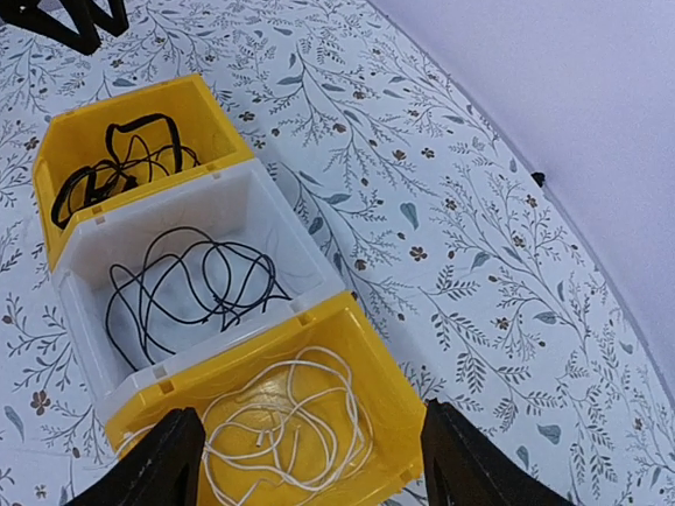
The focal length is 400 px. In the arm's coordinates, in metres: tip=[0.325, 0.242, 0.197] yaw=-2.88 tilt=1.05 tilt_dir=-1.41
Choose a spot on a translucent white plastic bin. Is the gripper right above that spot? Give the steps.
Translucent white plastic bin: at (237, 203)
Going straight down, the gripper lands at: (264, 449)
Offset right in the picture: about -0.030 m
Offset up in the picture: about 0.176 m
Picture right, in the arm's axes = (cos(yaw), sin(yaw)) = (cos(-2.88), sin(-2.88)) = (-0.966, -0.259)
Picture up, in the arm's axes = (-sin(yaw), cos(yaw)) = (0.259, -0.966)
Move = offset right * picture right + offset up * picture up = -0.030 * (-0.966, -0.259) + 0.176 * (0.259, -0.966) = (0.075, -0.162) m
Goal = tip + move = (0.325, 0.242) + (0.075, -0.162) = (0.400, 0.080) m
Length of the move = sqrt(0.075^2 + (-0.162)^2) = 0.179 m
Lined up (within 0.02 m)? 0.179 >= 0.02, so no
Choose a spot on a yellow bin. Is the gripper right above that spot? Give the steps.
Yellow bin: at (74, 145)
Going straight down, the gripper lands at: (264, 449)
Offset right in the picture: about -0.187 m
Offset up in the picture: about 0.229 m
Picture right, in the arm's axes = (cos(yaw), sin(yaw)) = (cos(-2.88), sin(-2.88)) = (-0.966, -0.259)
Picture up, in the arm's axes = (-sin(yaw), cos(yaw)) = (0.259, -0.966)
Move = offset right * picture right + offset up * picture up = -0.187 * (-0.966, -0.259) + 0.229 * (0.259, -0.966) = (0.240, -0.173) m
Goal = tip + move = (0.325, 0.242) + (0.240, -0.173) = (0.565, 0.069) m
Length of the move = sqrt(0.240^2 + (-0.173)^2) = 0.296 m
Lined up (within 0.02 m)? 0.296 >= 0.02, so no
